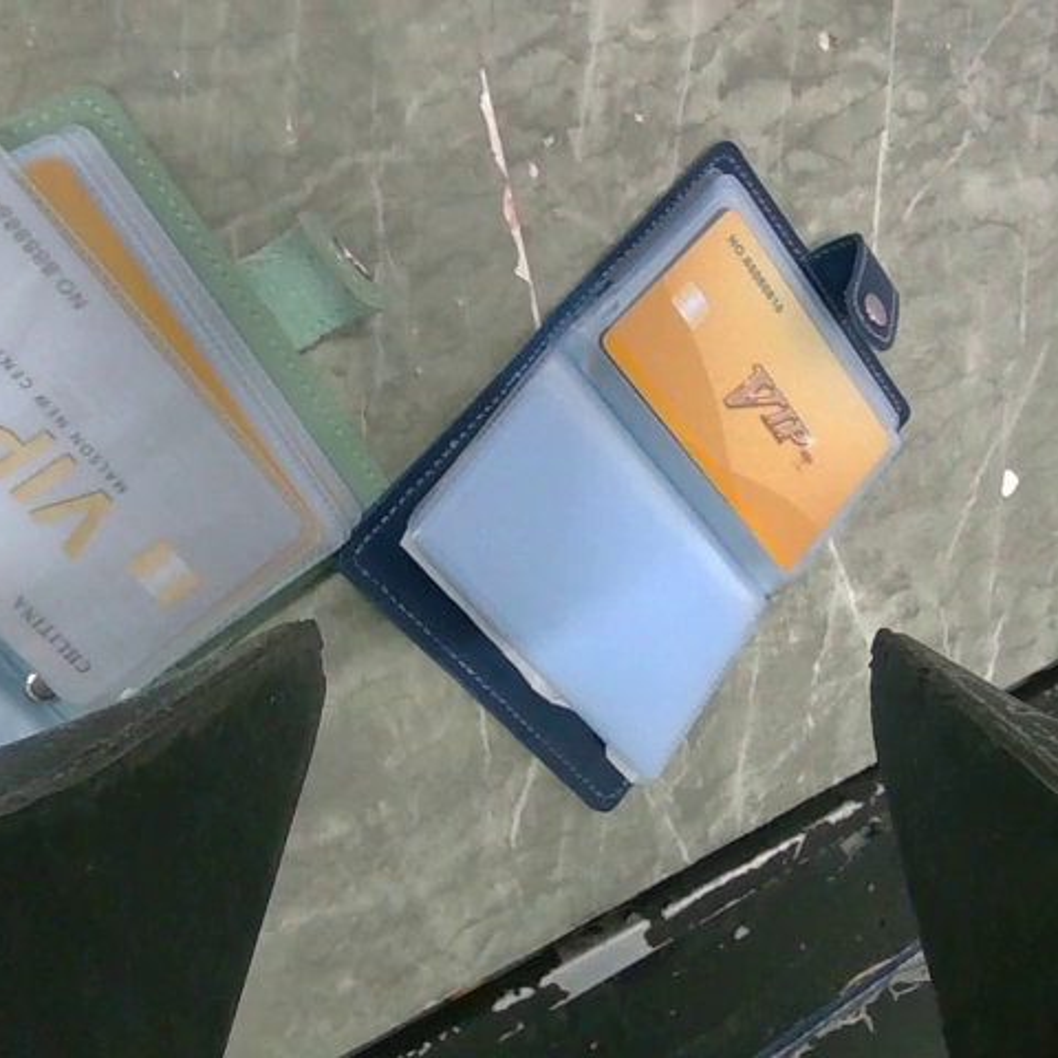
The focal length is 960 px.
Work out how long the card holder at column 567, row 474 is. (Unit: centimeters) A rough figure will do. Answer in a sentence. I'd guess 16 cm.
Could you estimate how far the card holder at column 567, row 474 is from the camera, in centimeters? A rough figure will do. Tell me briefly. About 23 cm from the camera.
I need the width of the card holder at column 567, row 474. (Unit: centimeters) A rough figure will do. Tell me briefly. Just about 10 cm.
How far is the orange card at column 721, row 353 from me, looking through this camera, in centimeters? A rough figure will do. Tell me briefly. Approximately 25 cm.
